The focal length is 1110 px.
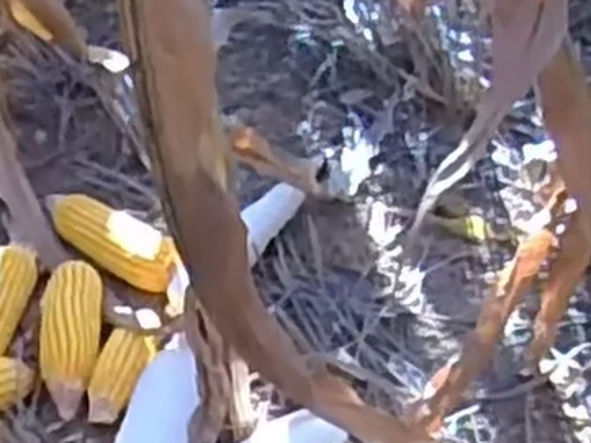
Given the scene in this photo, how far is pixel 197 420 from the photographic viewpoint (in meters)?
0.94

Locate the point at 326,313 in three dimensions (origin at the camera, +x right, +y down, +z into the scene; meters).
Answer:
(0.030, 0.086, 1.043)

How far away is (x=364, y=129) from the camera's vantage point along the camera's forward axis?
130.0 centimetres

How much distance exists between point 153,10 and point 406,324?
57.1 centimetres

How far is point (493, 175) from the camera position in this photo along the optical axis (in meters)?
1.24

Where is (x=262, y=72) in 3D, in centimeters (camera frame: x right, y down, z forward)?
(-4.0, -18.5, 137.9)

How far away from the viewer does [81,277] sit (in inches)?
43.07

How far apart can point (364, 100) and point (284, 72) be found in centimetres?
11.0

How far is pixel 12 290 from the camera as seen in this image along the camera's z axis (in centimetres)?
108.8

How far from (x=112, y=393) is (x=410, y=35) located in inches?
22.90

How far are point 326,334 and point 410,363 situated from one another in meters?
0.08

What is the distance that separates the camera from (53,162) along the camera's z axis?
131.0cm

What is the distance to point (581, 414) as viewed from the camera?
3.264 feet

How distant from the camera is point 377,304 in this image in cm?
106.8

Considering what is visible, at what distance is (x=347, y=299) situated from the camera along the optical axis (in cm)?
105.8

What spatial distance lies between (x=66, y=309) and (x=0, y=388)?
10.9 cm

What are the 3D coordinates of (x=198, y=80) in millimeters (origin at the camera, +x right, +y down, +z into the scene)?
(-52, -76, 600)

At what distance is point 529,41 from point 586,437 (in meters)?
0.41
